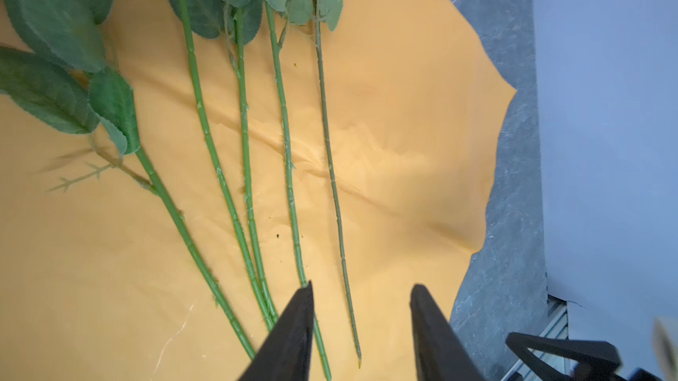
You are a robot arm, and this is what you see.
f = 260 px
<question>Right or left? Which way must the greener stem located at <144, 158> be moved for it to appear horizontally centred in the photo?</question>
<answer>right</answer>
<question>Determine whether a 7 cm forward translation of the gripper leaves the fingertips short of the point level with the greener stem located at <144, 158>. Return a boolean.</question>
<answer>true</answer>
